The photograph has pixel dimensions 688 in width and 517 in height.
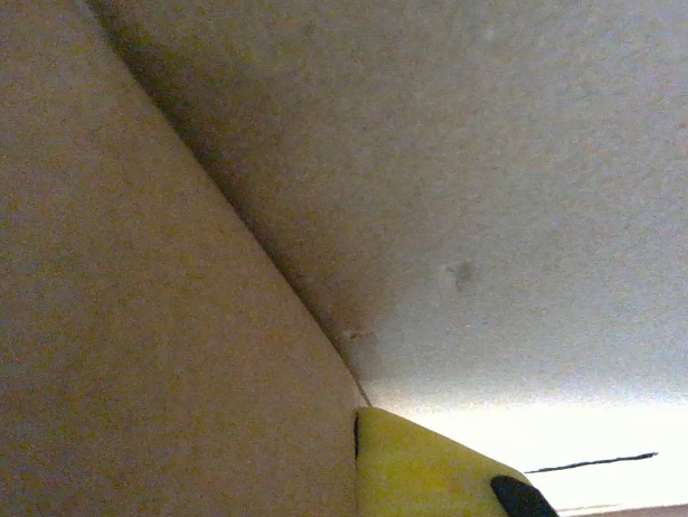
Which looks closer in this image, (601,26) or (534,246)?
(601,26)

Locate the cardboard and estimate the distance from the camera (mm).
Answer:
[147, 329], 44 mm

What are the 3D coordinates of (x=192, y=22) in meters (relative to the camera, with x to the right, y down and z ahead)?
(-0.015, -0.023, 0.043)

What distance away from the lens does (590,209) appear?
0.199ft

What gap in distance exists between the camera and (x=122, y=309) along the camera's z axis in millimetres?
42

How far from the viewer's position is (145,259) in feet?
0.149

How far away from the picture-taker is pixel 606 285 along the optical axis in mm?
74

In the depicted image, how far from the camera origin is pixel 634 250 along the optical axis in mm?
67

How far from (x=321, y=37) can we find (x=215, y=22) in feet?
0.034

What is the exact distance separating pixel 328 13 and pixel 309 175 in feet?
0.064

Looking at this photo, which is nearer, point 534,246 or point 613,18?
point 613,18

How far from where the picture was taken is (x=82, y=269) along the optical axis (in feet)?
0.128

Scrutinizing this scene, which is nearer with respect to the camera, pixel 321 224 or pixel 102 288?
pixel 102 288

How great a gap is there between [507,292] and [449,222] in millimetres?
22

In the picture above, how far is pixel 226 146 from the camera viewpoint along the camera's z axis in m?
0.054

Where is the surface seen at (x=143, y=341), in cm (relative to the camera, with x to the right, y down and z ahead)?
(-2.0, 0.8, 4.3)

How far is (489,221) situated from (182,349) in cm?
4.4

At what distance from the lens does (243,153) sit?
5.5cm
